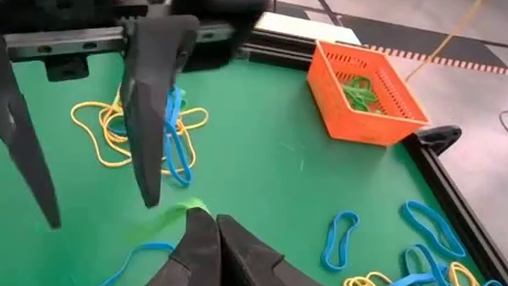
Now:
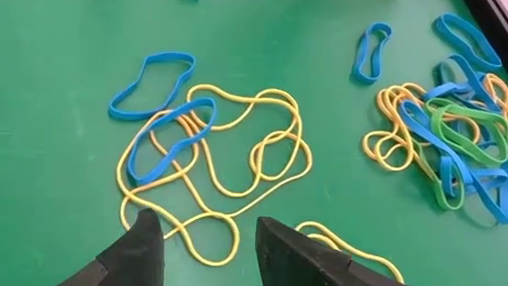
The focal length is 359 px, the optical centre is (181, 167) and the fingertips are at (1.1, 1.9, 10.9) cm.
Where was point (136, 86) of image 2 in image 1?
[120, 276]
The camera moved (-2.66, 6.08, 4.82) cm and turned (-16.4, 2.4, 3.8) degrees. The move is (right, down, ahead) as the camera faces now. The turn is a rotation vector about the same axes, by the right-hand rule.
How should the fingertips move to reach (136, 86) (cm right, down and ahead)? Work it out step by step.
Same point in image 1: (120, 276)
Lens distortion: small
Without the rotation = (120, 276) rotated by (16.4, -2.4, -3.8) degrees = (111, 175)
Disparity in y = 175 - 86 = 89 px
Pixels from centre = 175 - 167 = 8 px
Depth = (focal length × move down - pixels from centre × move ahead) / disparity = (359 × 6.08 - 8 × 4.82) / 89 = (2182.72 - 38.56) / 89 = 2144.16 / 89 = 24.1 cm
Right of the camera = (x - centre x) × depth / focal length = (136 - 181) × 24.1 / 359 = -3.0 cm
Down from the camera = (y - centre y) × depth / focal length = (86 - 167) × 24.1 / 359 = -5.4 cm
Offset = (right, down, depth) - fingertips = (-3.0, -5.4, 24.1) - (1.1, 1.9, 10.9) = (-4.1, -7.3, 13.2) cm
Between the fingers? no
